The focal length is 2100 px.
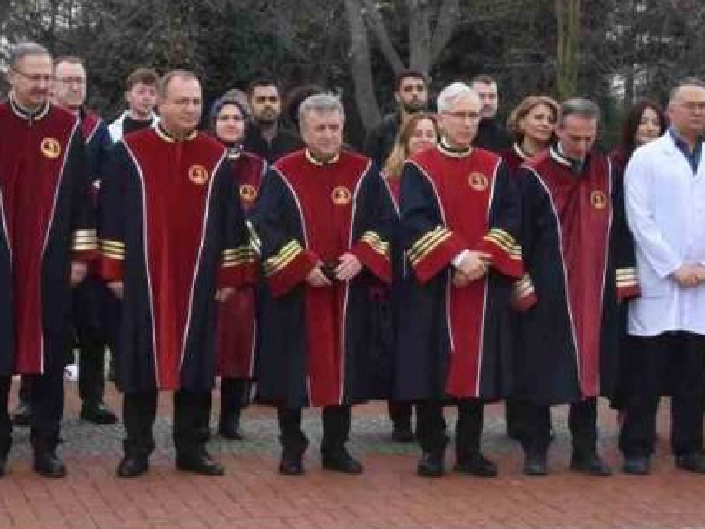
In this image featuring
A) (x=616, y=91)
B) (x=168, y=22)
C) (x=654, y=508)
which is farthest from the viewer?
(x=616, y=91)

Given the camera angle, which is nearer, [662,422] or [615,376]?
[615,376]

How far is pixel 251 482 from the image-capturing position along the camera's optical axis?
35.0 feet

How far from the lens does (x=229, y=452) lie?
11.8m

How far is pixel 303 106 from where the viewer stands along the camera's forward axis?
37.5ft

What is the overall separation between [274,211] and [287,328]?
0.61m

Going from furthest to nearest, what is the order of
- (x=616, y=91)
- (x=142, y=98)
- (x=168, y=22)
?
(x=616, y=91)
(x=168, y=22)
(x=142, y=98)

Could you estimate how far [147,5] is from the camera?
26.4m

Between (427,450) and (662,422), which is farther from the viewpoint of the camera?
(662,422)

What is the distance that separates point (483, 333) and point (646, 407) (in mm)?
1007

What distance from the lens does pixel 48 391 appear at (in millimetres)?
10688

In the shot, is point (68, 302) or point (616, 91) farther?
point (616, 91)

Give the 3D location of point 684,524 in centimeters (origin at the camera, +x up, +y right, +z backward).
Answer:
(-119, 152, -969)

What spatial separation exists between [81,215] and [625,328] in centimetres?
302

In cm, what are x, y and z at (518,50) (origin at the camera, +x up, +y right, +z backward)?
(361, 279, -3565)

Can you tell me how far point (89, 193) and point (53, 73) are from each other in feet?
2.84

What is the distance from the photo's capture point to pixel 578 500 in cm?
1037

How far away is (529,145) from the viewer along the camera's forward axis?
1147 cm

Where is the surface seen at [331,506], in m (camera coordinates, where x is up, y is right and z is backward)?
(-1.15, -0.10, -9.97)

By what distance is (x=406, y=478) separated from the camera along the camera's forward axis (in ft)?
35.8

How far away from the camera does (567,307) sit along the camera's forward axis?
37.0ft

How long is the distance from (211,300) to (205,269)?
17 centimetres

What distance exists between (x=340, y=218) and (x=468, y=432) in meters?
1.32
